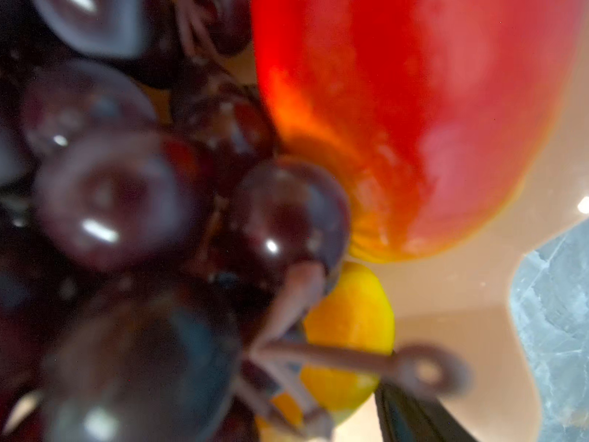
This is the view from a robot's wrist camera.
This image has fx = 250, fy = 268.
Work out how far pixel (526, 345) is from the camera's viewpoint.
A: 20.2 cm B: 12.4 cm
A
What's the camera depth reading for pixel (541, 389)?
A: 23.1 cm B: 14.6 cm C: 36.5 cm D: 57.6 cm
A
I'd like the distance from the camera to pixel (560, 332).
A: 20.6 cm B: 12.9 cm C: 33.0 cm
A
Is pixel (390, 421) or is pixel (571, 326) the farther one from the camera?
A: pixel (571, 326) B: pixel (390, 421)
A
